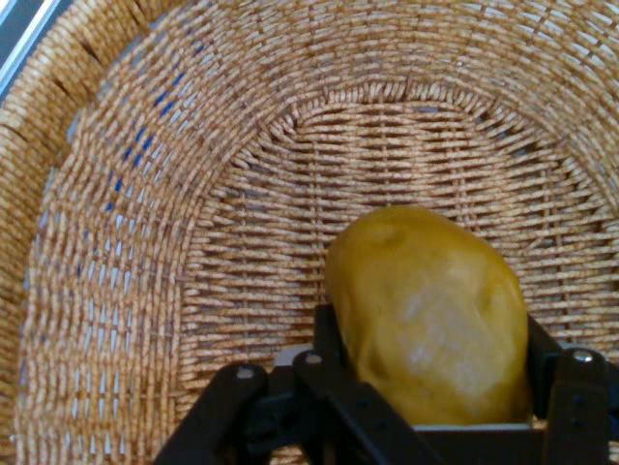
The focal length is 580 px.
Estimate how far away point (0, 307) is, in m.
0.168
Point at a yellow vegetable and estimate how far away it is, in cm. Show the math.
Position in the image: (428, 302)
Edges: (337, 319), (526, 311)
Apparent span = √((526 − 337)² + (319 − 311)²) = 189 px
Real span ≈ 4.9 cm
Distance from the camera = focal length × real span ÷ apparent span = 580 × 4.9 ÷ 189 = 15.0 cm
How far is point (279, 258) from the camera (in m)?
0.229
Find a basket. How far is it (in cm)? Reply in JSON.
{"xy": [191, 145], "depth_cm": 22.9}
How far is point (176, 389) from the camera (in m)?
0.211
